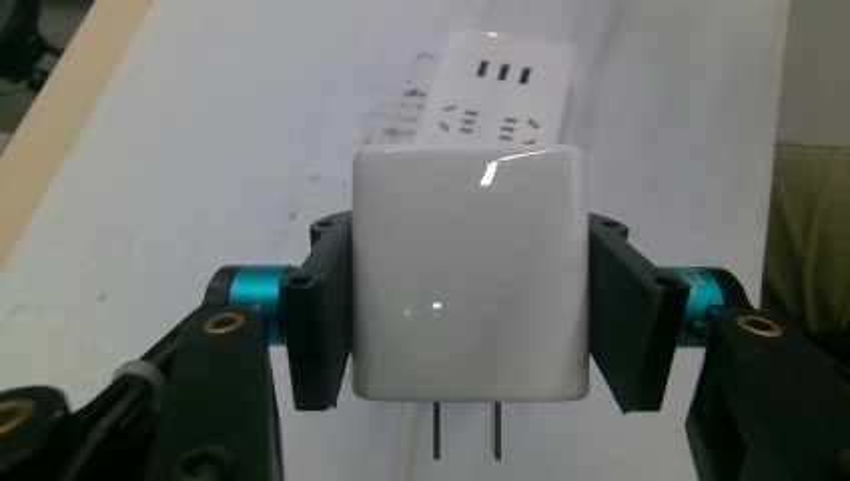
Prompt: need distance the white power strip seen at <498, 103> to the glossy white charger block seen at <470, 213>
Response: 20.7 cm.

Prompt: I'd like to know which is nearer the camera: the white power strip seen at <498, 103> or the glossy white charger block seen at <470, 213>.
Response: The glossy white charger block.

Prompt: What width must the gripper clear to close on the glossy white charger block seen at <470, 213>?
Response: 4.8 cm.

